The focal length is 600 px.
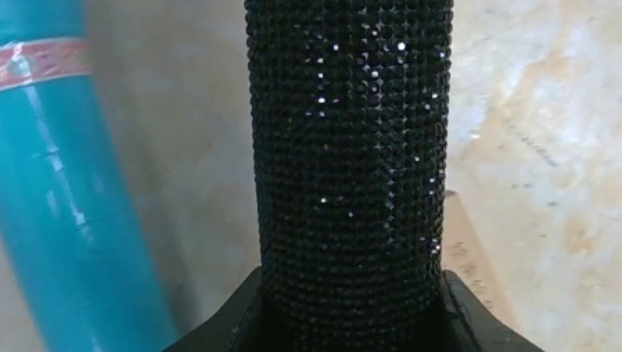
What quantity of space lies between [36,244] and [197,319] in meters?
0.057

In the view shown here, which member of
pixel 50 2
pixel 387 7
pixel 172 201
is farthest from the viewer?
pixel 172 201

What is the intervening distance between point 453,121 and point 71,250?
0.395 feet

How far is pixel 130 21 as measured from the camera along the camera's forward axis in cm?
18.2

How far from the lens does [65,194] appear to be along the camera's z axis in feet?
0.496

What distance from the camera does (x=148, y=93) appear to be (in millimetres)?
183

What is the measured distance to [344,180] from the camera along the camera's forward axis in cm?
10.2

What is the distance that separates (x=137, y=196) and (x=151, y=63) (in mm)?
40

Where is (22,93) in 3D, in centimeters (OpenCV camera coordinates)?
(-6.7, -1.9, 14.6)

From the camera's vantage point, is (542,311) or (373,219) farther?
(542,311)

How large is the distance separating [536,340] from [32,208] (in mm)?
163

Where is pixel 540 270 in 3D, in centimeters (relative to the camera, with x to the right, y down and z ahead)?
(8.0, 3.3, 20.2)

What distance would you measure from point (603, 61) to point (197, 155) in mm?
139

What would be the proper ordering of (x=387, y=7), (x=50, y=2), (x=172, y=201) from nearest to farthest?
(x=387, y=7) < (x=50, y=2) < (x=172, y=201)

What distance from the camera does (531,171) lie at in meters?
0.199

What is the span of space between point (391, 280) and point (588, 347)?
13.6 cm

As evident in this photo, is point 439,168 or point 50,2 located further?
point 50,2

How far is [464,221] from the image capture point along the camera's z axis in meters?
0.197

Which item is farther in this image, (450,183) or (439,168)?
(450,183)

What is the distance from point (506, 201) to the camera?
0.199 m

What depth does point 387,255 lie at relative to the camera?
4.19 inches

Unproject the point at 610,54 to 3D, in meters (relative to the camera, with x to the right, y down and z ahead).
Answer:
(0.103, -0.042, 0.200)

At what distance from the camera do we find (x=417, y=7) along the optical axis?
0.097 m
